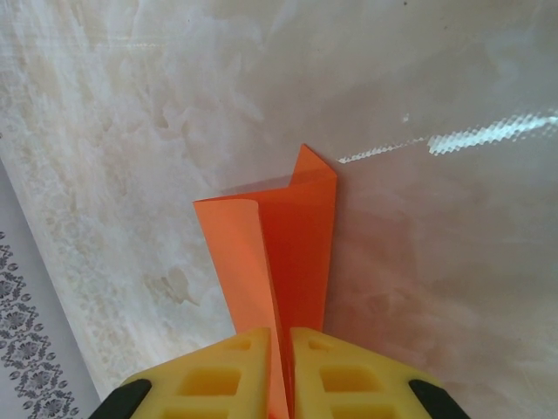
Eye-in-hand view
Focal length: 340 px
1. Assess if the surface at <301, 91> is at a larger distance from the camera than the surface at <329, 389>.
Yes.
2. Assess if the surface at <299, 120> is at a larger distance from the camera than the surface at <78, 312>.
No.
3. Assess if the surface at <97, 230> is at a larger distance from the camera than the surface at <133, 86>.
Yes.
